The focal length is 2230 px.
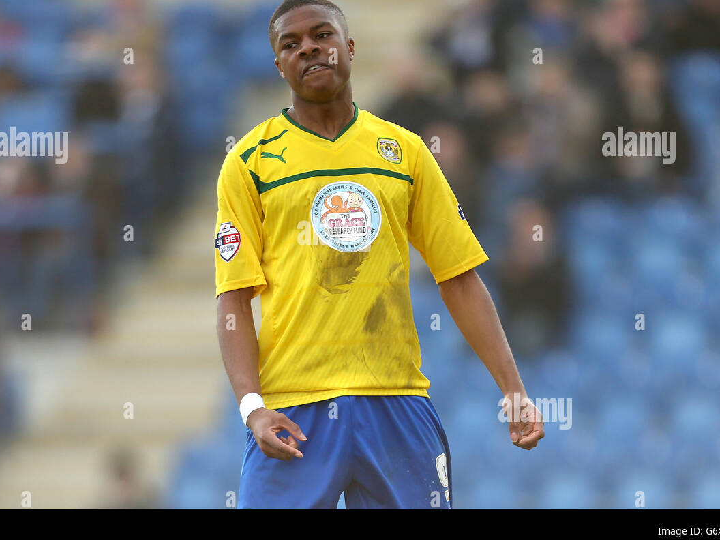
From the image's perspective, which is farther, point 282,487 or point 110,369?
point 110,369

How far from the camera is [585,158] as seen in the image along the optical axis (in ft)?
50.6

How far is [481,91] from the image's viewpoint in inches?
617

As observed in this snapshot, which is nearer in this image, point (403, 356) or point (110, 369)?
point (403, 356)

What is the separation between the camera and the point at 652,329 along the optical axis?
14.6m

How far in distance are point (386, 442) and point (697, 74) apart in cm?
1194

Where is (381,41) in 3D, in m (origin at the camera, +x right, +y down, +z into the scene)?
(0.19, -2.00, 19.56)

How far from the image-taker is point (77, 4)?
20.4 m

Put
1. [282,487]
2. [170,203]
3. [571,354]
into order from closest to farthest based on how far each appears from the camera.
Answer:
[282,487] < [571,354] < [170,203]

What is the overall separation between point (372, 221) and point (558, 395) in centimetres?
846

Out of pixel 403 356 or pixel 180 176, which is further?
pixel 180 176

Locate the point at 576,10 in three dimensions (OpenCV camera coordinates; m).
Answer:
(1.67, -2.00, 17.17)

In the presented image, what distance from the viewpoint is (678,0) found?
17589 millimetres

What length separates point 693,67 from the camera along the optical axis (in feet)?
55.7

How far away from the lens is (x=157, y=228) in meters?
17.4

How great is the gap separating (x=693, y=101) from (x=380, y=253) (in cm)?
1151

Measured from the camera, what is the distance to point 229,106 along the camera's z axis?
61.4 ft

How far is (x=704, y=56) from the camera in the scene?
55.6 feet

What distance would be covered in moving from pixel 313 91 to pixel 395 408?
2.73 ft

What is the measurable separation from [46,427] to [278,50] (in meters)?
10.6

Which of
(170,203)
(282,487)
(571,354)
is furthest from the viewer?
(170,203)

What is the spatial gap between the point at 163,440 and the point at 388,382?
10123 millimetres

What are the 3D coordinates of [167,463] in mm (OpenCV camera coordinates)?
(-1301, 1305, 15043)
